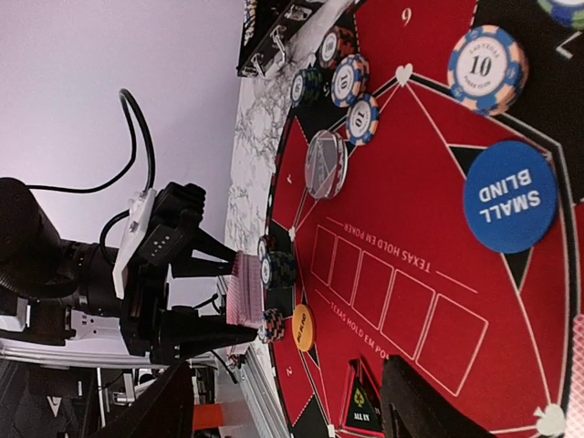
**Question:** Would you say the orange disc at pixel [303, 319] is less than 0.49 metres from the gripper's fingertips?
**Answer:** yes

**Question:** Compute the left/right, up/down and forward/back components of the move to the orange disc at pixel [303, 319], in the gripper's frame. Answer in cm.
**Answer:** 1.8 to the right, 13.3 down and 16.1 forward

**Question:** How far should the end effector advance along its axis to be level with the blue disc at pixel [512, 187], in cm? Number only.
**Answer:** 4.1

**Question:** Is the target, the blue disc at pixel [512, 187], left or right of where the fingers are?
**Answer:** right

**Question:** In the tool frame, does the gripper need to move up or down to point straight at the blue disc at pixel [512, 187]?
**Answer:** up

